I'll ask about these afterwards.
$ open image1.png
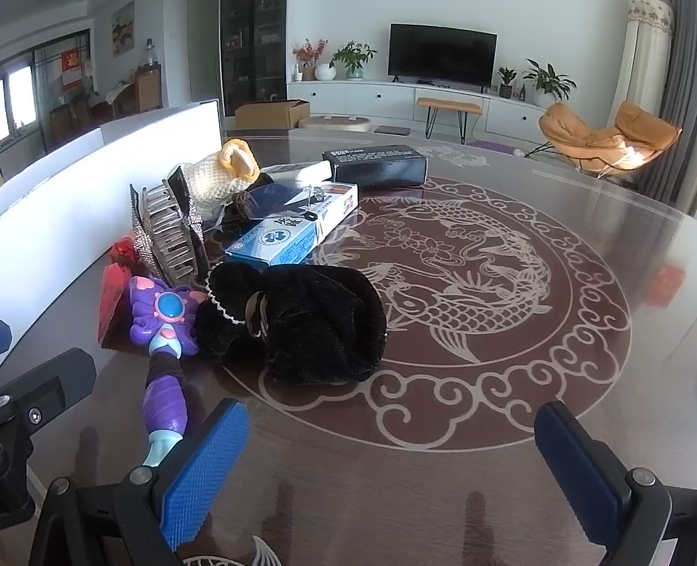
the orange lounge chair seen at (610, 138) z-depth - 1.27 m.
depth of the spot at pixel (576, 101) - 2.03 m.
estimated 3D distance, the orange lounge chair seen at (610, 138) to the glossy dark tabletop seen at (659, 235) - 1.50 m.
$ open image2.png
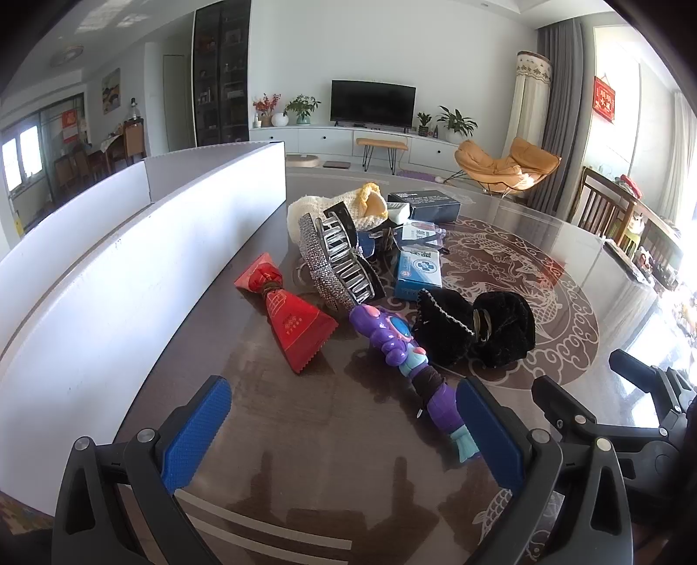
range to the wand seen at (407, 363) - 0.16 m.
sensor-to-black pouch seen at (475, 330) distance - 0.17 m.
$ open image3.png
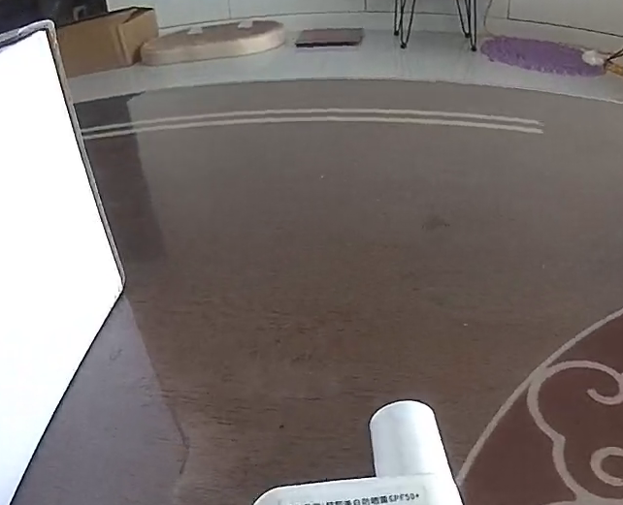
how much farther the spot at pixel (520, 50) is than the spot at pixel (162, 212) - 1.94 m.
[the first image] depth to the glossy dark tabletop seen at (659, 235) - 0.31 m.
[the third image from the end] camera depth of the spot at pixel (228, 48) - 2.77 m.
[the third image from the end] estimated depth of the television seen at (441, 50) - 2.27 m.
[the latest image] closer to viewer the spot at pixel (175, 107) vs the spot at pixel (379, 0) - The spot at pixel (175, 107).
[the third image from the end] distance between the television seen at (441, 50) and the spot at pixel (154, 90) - 3.34 m.
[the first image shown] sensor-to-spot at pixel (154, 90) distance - 3.21 m.
